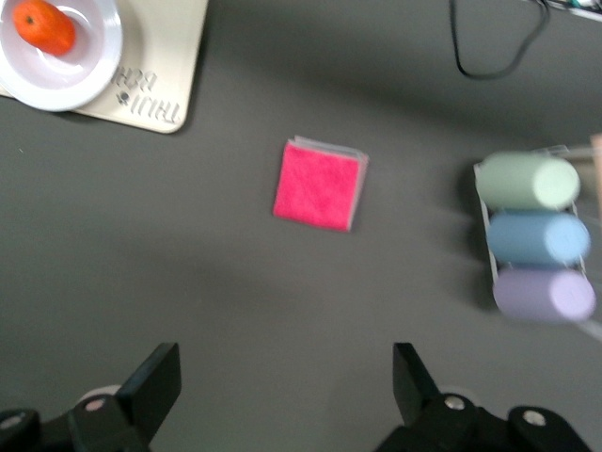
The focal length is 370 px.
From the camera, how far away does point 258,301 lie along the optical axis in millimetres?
597

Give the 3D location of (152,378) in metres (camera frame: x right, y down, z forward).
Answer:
(-0.053, 0.053, 0.127)

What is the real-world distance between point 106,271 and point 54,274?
0.095 m

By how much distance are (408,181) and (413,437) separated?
505mm

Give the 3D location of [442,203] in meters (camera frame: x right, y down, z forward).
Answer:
(0.213, -0.036, 0.558)

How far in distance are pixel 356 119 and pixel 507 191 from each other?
0.771 feet

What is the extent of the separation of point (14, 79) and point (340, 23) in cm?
50.9

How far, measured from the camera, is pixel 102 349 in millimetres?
625

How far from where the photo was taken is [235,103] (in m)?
0.561

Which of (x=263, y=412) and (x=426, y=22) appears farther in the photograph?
(x=263, y=412)

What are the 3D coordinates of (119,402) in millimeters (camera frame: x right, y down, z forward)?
(-59, 56, 115)

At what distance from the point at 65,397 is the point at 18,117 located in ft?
1.600

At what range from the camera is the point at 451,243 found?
564 millimetres

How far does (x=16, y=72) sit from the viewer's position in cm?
55.8

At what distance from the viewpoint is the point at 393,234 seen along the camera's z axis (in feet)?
1.865

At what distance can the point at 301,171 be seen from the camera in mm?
548

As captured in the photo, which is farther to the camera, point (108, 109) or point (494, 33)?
point (108, 109)

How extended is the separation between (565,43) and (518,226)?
0.962 ft

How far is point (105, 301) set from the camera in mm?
614

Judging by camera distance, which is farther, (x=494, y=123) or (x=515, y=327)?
(x=515, y=327)

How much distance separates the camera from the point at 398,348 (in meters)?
0.140
